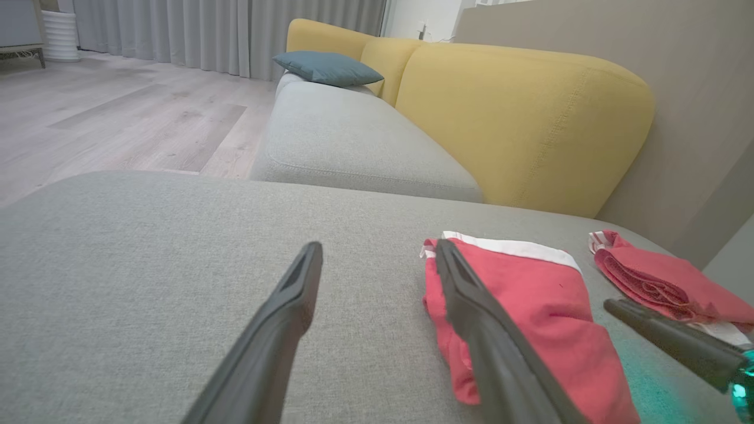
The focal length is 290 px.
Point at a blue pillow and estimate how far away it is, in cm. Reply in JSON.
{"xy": [328, 68], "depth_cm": 153.4}
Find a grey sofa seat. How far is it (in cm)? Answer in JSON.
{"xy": [341, 143], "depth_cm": 68.8}
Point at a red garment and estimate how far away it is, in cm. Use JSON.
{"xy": [527, 271], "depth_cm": 24.7}
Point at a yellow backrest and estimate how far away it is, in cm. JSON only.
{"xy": [538, 115], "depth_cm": 64.8}
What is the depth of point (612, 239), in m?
0.407
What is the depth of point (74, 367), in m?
0.163
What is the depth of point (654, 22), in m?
0.692
